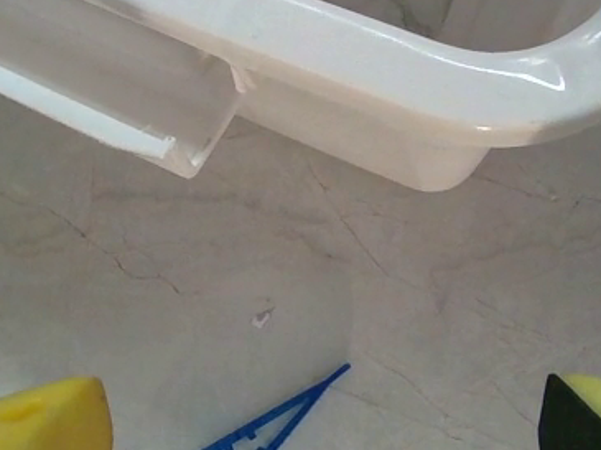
pixel column 48, row 66 distance from lens (metres): 0.141
camera-to-pixel column 145, row 216 distance (metres): 0.286
lens-to-pixel column 43, row 246 distance (metres): 0.291
pixel column 351, row 101 camera range (metres): 0.104
point-to-point distance pixel column 35, row 53–pixel column 351, row 101 (metres): 0.080
pixel column 35, row 53 camera depth (metres): 0.143
lens-to-pixel column 183, row 338 distance (metres): 0.274
real distance pixel column 48, row 66 to pixel column 145, row 216 (metres): 0.149
